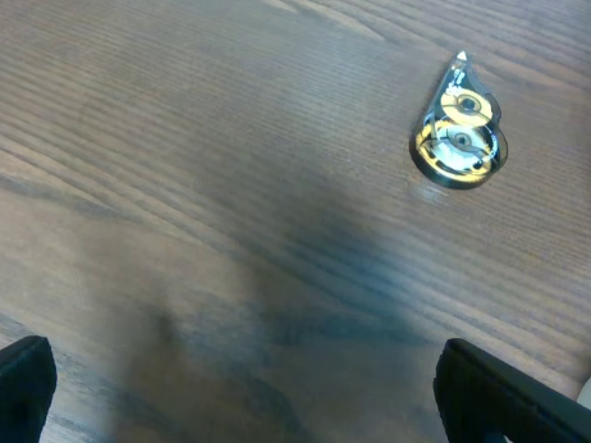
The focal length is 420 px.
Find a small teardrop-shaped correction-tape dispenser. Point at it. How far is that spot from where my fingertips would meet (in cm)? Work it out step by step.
Where the fingertips would meet: at (238, 360), depth ≈ 9.5 cm
Small teardrop-shaped correction-tape dispenser: at (457, 142), depth ≈ 21.8 cm
Forward = object depth - fingertip depth = 21.8 - 9.5 = 12.3 cm
Right of the fingertips ≈ 11.4 cm
Down from the fingertips ≈ -7.1 cm
Total distance = √(forward² + right² + down²) = √(12.3² + 11.4² + (-7.1)²) = 18.2 cm
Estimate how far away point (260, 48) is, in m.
0.26
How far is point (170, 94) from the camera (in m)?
0.24
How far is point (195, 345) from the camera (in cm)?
17.4
